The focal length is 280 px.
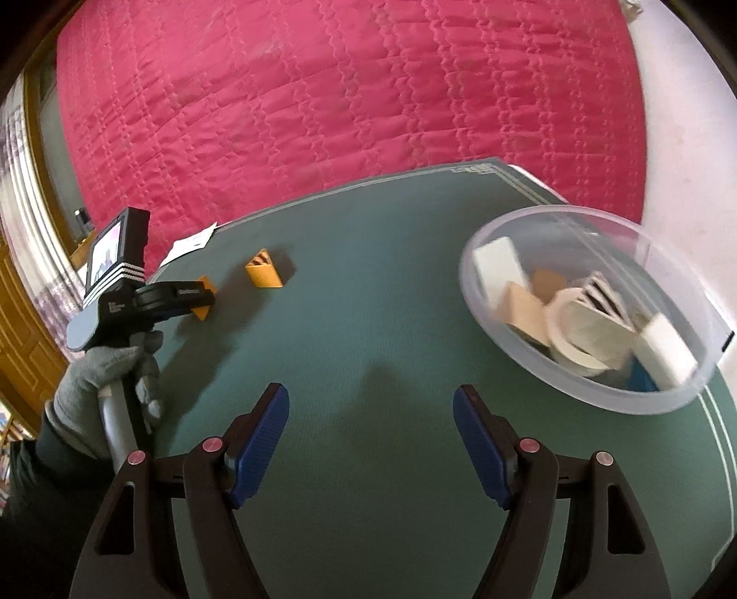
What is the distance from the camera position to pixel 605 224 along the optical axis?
0.672 ft

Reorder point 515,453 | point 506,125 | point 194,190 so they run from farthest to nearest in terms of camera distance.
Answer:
point 194,190 > point 506,125 > point 515,453

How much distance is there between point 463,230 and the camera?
0.993ft

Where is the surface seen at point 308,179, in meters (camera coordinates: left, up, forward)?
(0.129, 0.281, 0.549)

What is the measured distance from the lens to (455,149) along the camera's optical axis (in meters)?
0.498

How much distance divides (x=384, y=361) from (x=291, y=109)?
1.772ft

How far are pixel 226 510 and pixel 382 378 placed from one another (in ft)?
0.472

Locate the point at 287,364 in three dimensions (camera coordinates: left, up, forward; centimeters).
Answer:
(6.4, -4.1, 21.3)

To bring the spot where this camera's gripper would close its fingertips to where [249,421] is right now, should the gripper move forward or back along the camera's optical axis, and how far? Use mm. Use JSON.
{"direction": "back", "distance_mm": 46}

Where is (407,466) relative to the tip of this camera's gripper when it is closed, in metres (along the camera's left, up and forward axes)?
(-0.019, -0.047, 0.007)

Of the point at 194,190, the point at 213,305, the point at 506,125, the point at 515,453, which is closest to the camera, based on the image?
the point at 515,453

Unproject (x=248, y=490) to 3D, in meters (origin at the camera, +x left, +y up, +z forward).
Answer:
(0.034, -0.050, 0.064)

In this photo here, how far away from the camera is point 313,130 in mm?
486

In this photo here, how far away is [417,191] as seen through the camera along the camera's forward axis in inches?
16.50

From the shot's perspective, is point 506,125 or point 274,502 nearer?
point 274,502

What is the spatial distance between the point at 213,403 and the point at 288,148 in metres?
0.520

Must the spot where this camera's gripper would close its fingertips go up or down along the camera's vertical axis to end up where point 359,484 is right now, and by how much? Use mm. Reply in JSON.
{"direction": "down", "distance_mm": 57}

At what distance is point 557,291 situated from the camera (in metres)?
0.177

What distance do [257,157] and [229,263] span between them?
28.7cm

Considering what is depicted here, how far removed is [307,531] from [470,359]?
0.146 meters

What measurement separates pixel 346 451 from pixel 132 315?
18.0 cm

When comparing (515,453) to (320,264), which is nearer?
(515,453)

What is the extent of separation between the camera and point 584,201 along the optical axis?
515 millimetres

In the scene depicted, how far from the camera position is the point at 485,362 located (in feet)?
0.566

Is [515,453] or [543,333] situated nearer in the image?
[515,453]

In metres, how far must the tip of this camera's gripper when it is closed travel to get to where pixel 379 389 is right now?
0.051

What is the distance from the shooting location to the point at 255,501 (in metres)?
0.134
